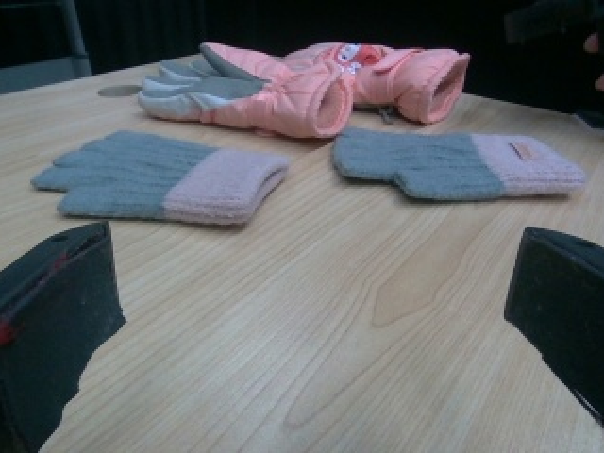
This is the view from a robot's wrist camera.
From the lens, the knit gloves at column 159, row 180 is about 0.25 metres away.
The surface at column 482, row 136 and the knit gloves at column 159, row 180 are 0.25 metres apart.
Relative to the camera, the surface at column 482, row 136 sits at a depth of 0.33 metres.
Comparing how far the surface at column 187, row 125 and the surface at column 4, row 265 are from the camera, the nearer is the surface at column 4, row 265.
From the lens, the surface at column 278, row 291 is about 0.19 metres away.
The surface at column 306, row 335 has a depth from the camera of 0.17 metres.
